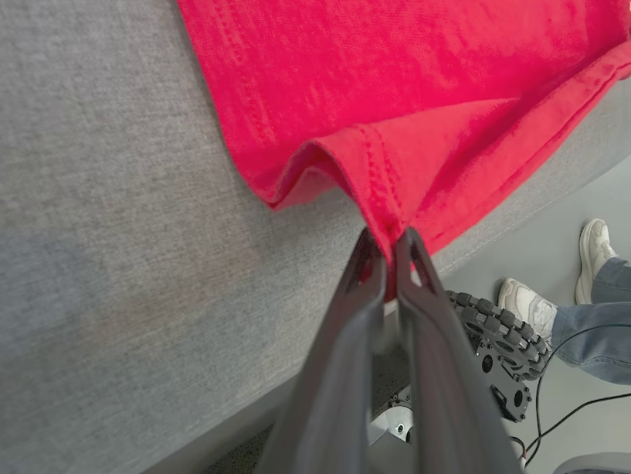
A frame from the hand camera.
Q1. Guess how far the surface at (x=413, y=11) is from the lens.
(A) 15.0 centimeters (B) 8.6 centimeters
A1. A

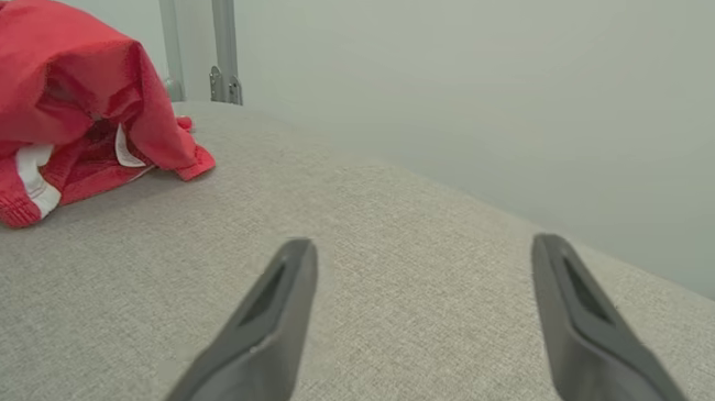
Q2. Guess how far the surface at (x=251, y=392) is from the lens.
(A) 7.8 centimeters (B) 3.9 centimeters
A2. A

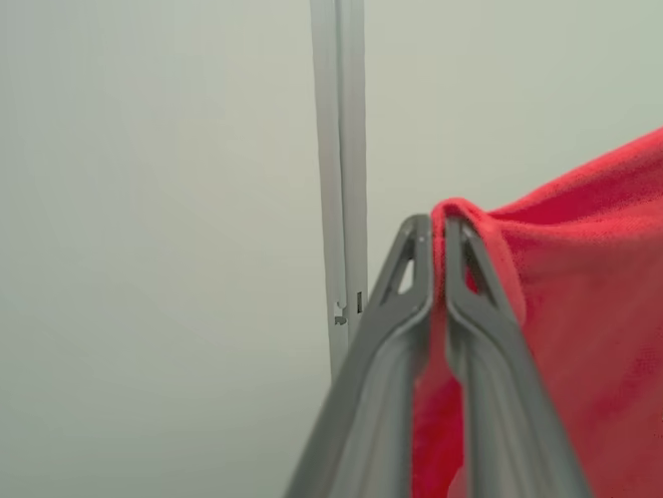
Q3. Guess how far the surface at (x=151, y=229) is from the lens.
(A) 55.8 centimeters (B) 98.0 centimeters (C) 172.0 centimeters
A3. A

